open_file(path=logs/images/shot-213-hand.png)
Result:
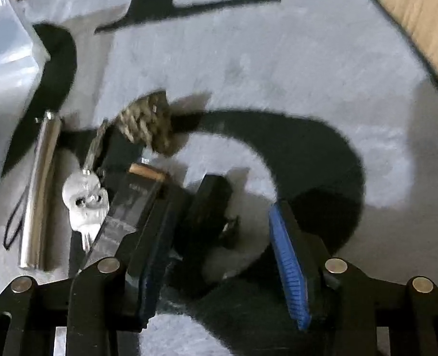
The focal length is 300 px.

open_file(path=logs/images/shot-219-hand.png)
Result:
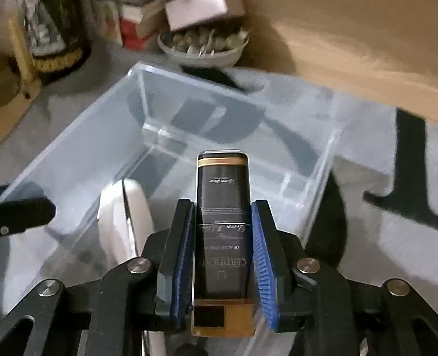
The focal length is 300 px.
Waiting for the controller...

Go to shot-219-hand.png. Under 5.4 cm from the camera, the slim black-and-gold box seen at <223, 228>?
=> Nope.
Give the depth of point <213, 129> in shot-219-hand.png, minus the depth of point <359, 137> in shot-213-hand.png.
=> 8.8 cm.
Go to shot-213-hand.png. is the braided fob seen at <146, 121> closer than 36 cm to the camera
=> Yep.
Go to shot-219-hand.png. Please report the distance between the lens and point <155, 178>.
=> 24.5 cm.
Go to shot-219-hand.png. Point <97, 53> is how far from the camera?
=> 30.3 cm.
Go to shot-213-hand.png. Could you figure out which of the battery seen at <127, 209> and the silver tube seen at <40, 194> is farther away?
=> The silver tube.
